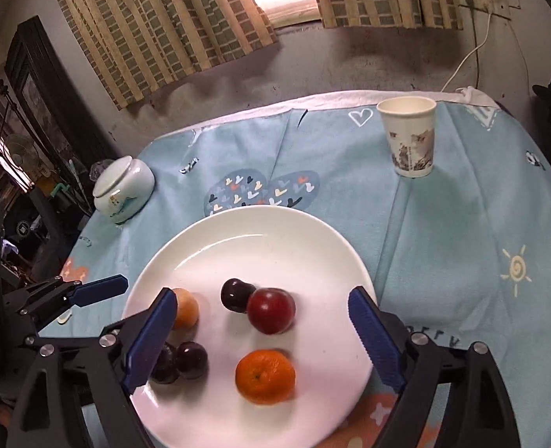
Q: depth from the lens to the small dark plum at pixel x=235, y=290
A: 206 millimeters
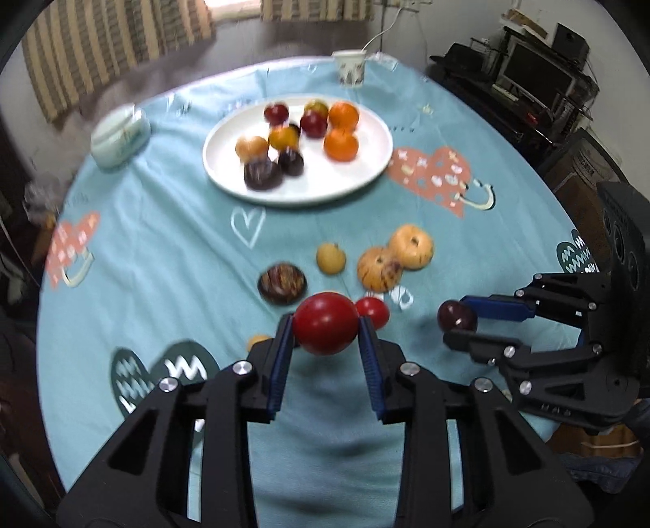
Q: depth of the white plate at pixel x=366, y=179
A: 255 millimeters
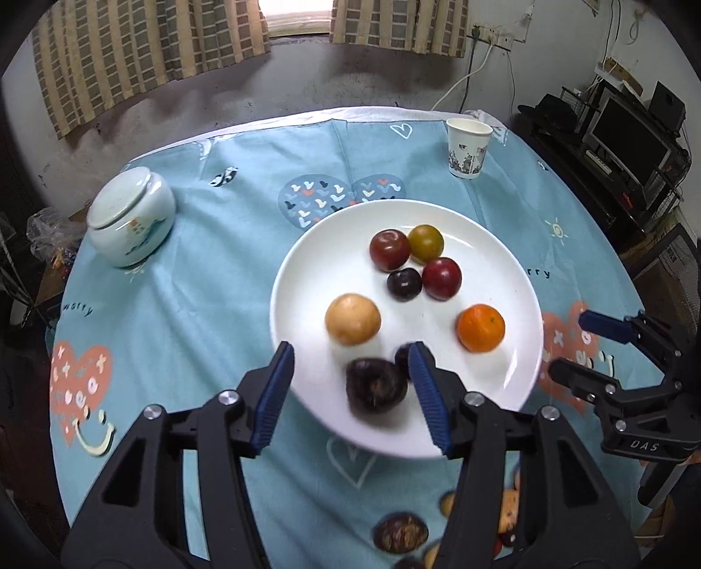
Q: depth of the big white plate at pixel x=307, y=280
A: 248 millimeters
